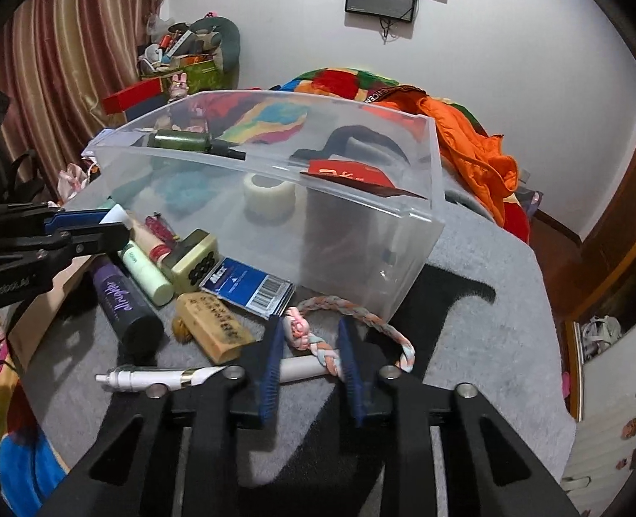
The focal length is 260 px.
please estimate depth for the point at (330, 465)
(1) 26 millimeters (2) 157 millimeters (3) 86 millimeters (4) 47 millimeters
3

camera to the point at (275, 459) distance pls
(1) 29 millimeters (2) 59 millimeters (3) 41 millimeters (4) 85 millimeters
4

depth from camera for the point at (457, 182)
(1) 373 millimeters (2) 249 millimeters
1

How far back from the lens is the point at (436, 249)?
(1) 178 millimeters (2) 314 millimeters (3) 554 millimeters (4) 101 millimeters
1

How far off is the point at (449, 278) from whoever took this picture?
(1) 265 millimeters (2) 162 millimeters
2

